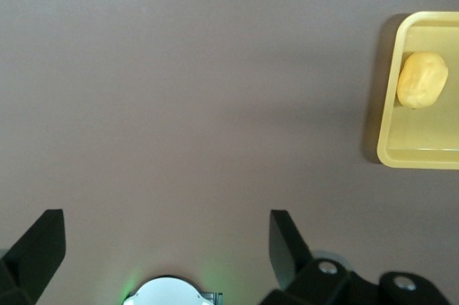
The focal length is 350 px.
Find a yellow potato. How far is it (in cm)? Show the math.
Location: (423, 77)
Opposite edges: (413, 107), (431, 52)
Apparent size = √((431 - 413)² + (107 - 52)²) = 58 px
True size ≈ 8.8 cm
Depth = focal length · true size / apparent size = 350 · 8.8 / 58 = 53.1 cm
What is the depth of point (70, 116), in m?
0.612
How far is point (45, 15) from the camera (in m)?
0.569
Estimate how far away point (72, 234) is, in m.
0.675
